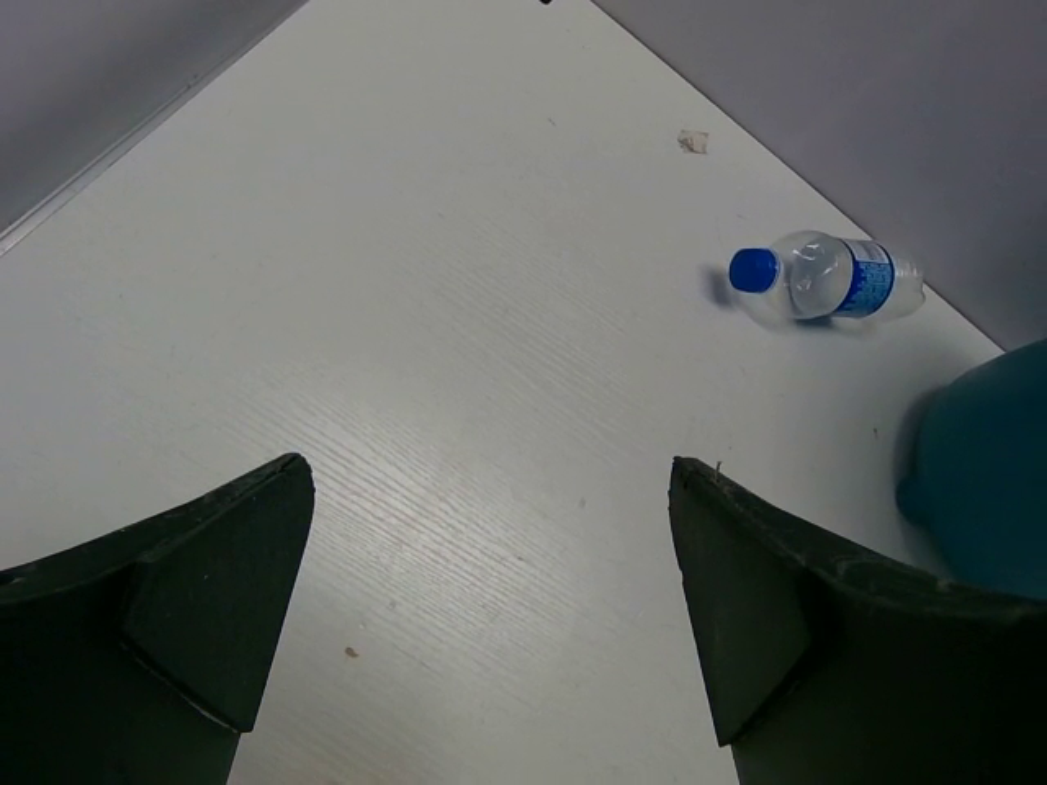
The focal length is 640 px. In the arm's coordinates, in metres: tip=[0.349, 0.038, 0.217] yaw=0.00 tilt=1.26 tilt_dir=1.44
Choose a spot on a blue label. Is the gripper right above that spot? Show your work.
Blue label: pixel (874, 269)
Spot straight below the gripper: (346, 557)
Offset right in the image ≈ 0.331 m
Offset up in the image ≈ 0.205 m
Image right, in the arm's axes = (cos(yaw), sin(yaw)) = (cos(0.00), sin(0.00)) = (1.000, 0.000)
Image up, in the arm's axes = (-sin(yaw), cos(yaw)) = (0.000, 1.000)
Move = offset right · image right + offset up · image up = 0.331 · (1.000, 0.000) + 0.205 · (0.000, 1.000) = (0.331, 0.205) m
New position = tip + move = (0.349, 0.038) + (0.331, 0.205) = (0.680, 0.243) m
Length of the move = √(0.331² + 0.205²) = 0.389 m
Lined up (within 0.02 m)? 0.389 ≥ 0.02, so no
